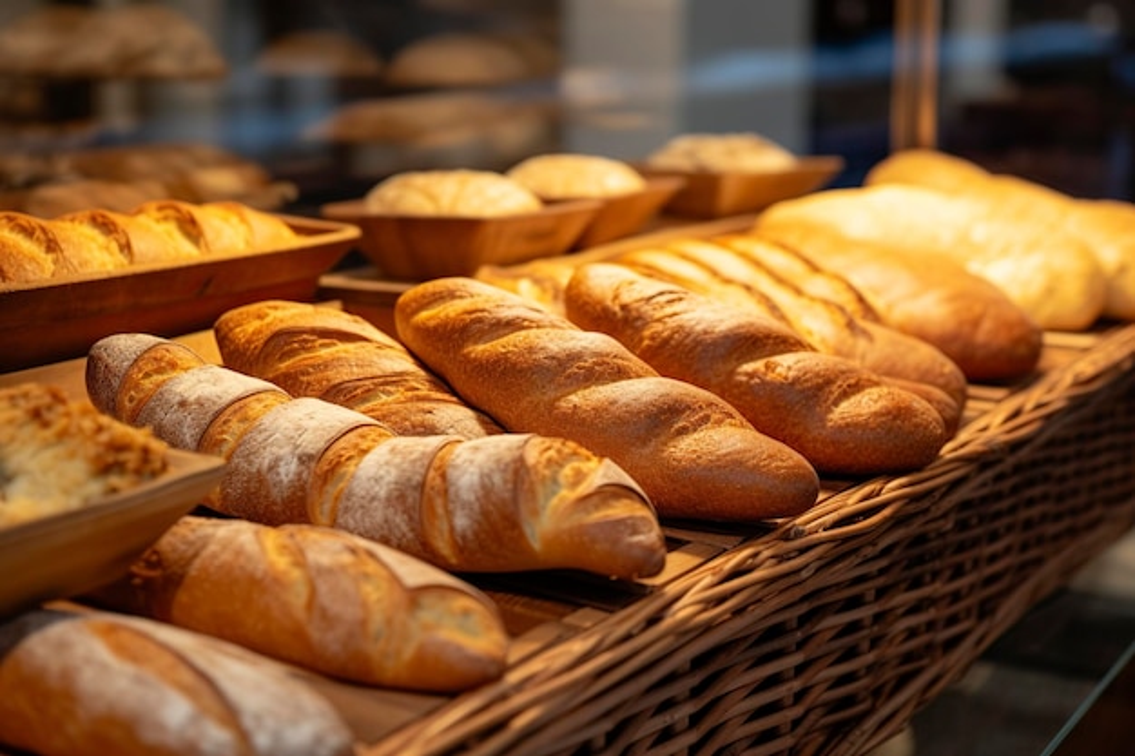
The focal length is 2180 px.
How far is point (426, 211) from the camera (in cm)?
151.1
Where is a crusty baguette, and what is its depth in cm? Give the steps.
Pixel: (381, 470)
Opposite edges: (87, 383), (664, 552)
Size in the image = √((664 − 87)² + (552 − 383)²) = 601 px
Actual size ≈ 31.3 cm
Distance = focal length × actual size / size in the image = 2180 × 31.3 / 601 = 113.5 cm
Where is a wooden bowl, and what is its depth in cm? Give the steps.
Pixel: (459, 236)
Opposite edges: (329, 218), (590, 222)
Size in the image = √((590 − 329)² + (222 − 218)²) = 261 px
Actual size ≈ 18.1 cm
Distance = focal length × actual size / size in the image = 2180 × 18.1 / 261 = 151.2 cm
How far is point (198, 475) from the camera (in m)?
1.042
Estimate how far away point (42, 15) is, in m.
1.769
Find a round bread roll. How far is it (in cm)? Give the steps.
Pixel: (452, 194)
Opposite edges: (367, 194), (539, 198)
Size in the image = √((539 − 367)² + (198 − 194)²) = 172 px
Actual size ≈ 12.1 cm
Distance = focal length × actual size / size in the image = 2180 × 12.1 / 172 = 153.4 cm
